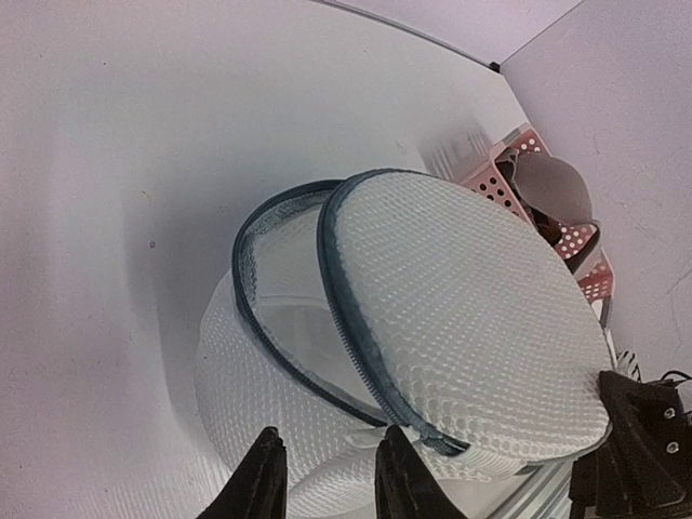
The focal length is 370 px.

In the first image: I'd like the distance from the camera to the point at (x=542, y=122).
Roughly 0.729 metres.

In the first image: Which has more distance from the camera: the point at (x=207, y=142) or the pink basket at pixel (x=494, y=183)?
That's the pink basket at pixel (x=494, y=183).

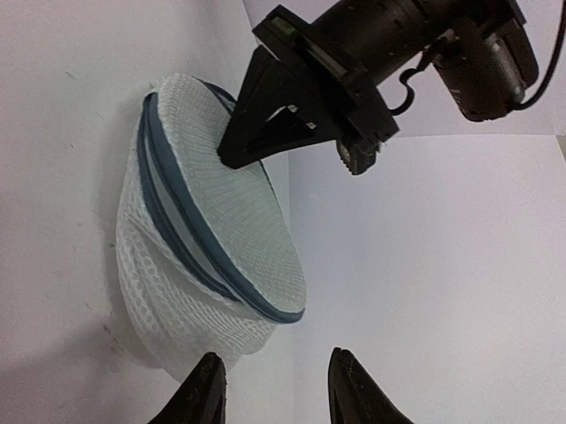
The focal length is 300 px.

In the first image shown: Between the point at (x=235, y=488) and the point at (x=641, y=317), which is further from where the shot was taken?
The point at (x=641, y=317) lies farther out.

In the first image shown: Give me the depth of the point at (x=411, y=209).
It's roughly 0.167 metres from the lens.

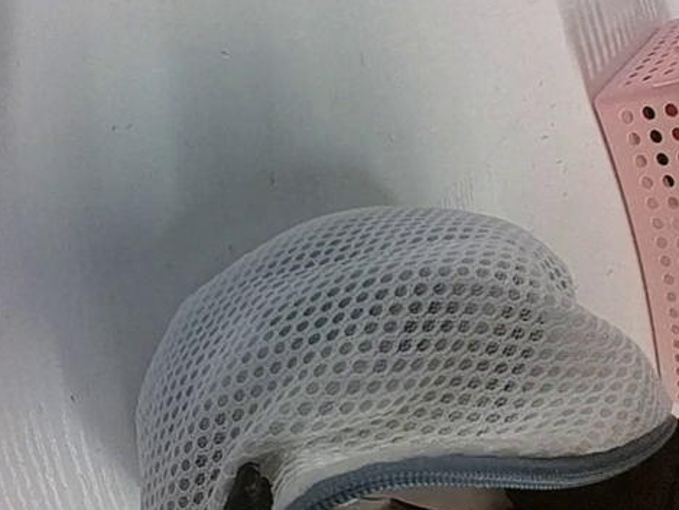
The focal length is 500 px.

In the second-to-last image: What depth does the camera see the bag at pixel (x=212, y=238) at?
Roughly 0.118 metres from the viewpoint.

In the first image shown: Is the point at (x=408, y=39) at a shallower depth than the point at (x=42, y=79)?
no

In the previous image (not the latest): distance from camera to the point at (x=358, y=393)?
The camera is 0.066 metres from the point at (x=358, y=393).

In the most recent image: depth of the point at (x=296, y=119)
About 0.175 metres.

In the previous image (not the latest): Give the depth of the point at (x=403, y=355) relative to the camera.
Somewhere near 0.614 metres.

